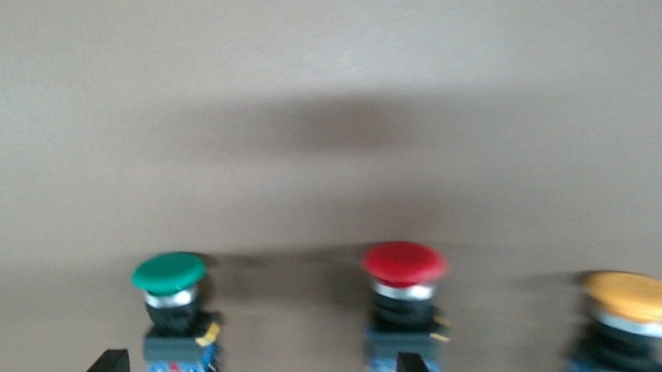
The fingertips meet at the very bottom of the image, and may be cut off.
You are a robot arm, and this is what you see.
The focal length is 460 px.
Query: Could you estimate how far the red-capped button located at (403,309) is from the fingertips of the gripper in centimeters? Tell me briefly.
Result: My estimate: 9 centimetres.
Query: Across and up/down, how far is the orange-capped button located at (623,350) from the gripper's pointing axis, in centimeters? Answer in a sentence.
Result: Move 17 centimetres right and 2 centimetres down.
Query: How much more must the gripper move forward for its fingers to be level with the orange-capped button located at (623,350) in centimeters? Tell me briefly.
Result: About 5 centimetres.
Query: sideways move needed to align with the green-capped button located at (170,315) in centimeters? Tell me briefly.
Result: 6 centimetres left.
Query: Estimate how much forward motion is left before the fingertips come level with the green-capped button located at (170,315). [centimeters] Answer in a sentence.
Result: I'd say 8 centimetres.
